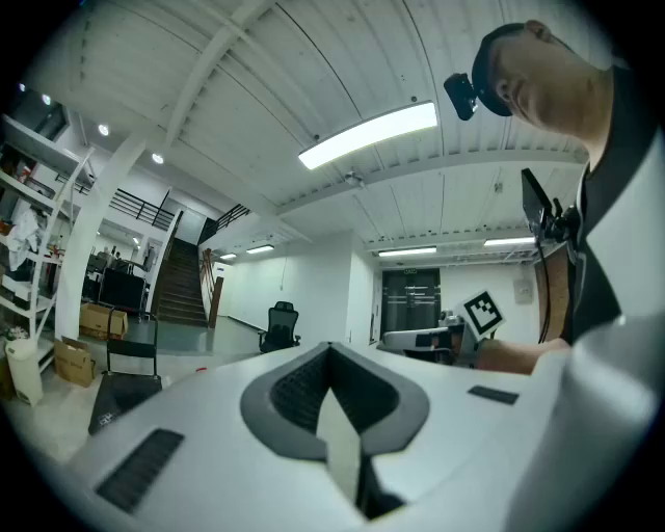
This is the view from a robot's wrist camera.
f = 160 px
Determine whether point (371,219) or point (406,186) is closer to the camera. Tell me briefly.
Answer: Point (406,186).
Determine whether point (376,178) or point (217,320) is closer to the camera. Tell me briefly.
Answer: Point (376,178).
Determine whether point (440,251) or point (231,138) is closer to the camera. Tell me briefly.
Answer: Point (231,138).
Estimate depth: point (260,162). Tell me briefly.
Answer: Depth: 5.9 feet.
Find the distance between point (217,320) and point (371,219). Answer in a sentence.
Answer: My estimate is 17.3 feet.
